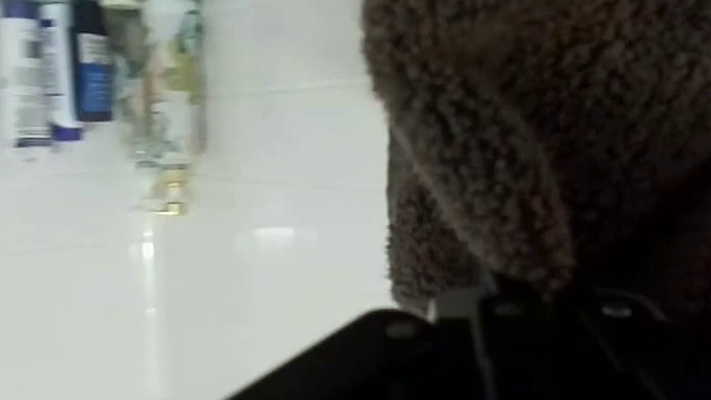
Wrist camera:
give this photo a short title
brown towel by a white tiled wall
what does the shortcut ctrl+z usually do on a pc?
undoes the last action
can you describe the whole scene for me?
a thick, fuzzy brown towel fills the upper right, with a dark gripper below it. behind is a glossy white tiled surface that reflects some light. at the top left are a few white and blue tubes or bottles, plus a patterned container with a gold-coloured end.
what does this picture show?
a fuzzy brown towel at a black gripper, in front of a shiny white tiled wall with some tubes and a patterned container at the upper left.
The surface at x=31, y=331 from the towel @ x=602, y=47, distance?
roughly 114.8 cm
